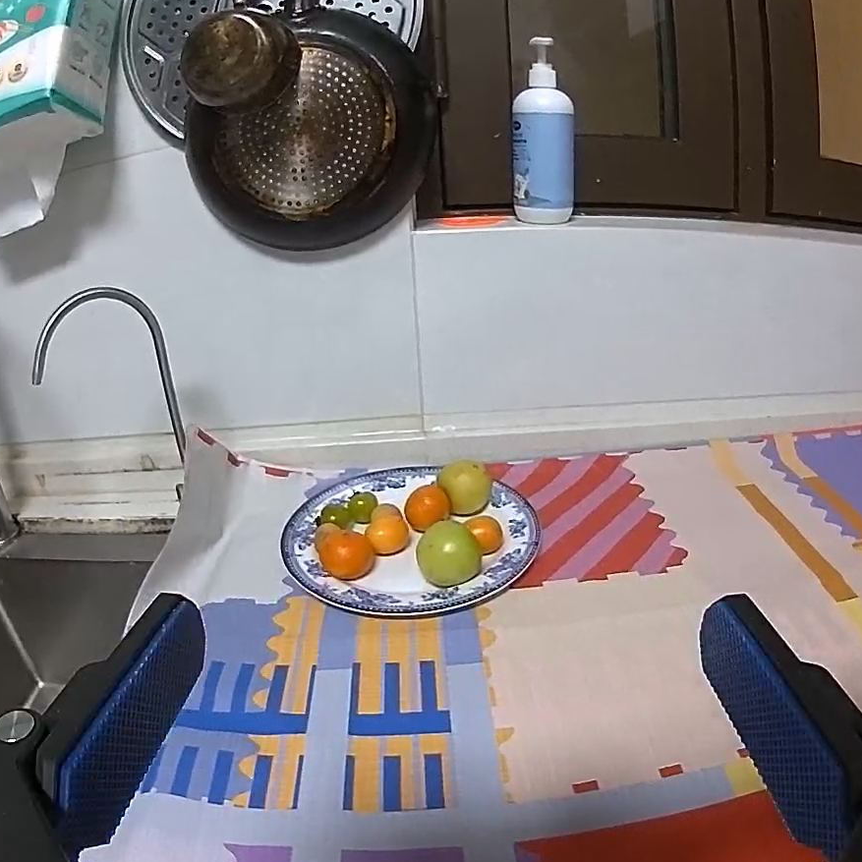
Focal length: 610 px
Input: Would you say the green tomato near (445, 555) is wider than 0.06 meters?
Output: No.
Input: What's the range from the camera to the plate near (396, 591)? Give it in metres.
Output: 0.444 meters.
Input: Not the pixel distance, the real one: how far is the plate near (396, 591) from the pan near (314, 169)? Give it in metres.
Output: 0.350 meters.
